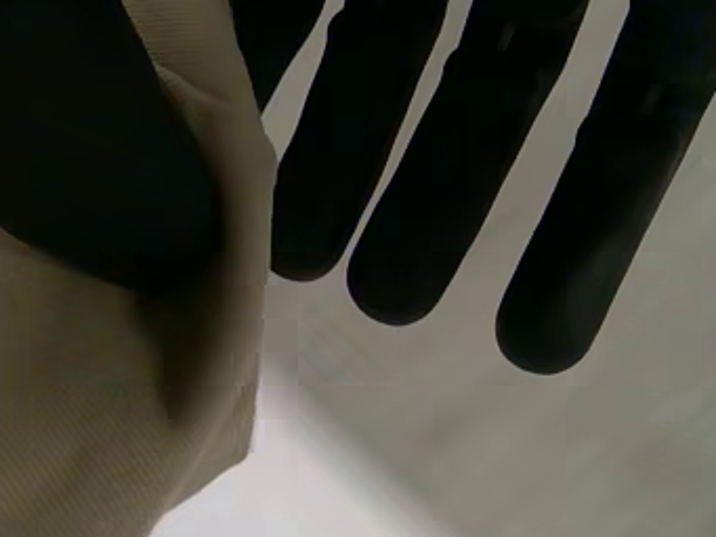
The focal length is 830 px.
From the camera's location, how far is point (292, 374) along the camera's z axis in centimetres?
65.2

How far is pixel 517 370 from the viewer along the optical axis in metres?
0.60

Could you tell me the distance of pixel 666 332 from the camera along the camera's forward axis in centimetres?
57.1

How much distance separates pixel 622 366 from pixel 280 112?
0.32 meters

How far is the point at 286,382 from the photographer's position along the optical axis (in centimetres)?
65.3

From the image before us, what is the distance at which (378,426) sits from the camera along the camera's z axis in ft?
2.07

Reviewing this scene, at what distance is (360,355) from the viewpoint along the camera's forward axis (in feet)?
2.08

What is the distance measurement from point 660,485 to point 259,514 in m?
0.28

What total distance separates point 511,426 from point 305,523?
0.591 feet

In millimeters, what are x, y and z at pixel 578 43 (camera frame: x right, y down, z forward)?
(147, -151, 587)

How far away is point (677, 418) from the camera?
0.57 metres

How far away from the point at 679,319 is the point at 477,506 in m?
0.19

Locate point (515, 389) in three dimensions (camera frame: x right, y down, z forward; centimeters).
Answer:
(11.2, 8.7, 60.1)

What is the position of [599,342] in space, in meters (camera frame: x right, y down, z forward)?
(0.165, 0.052, 0.583)

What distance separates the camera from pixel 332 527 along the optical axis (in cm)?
52.2

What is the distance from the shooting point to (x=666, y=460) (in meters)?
0.57
